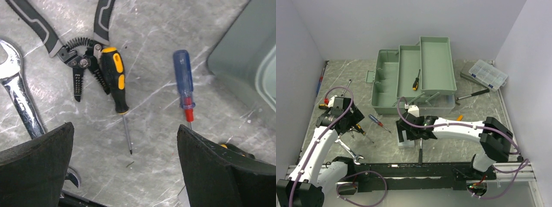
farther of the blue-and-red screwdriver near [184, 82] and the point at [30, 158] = The blue-and-red screwdriver near [184, 82].
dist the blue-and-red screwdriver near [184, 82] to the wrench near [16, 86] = 20.7 cm.
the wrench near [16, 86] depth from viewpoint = 21.0 cm.
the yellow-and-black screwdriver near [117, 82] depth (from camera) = 22.1 cm.
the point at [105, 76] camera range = 22.2 cm.
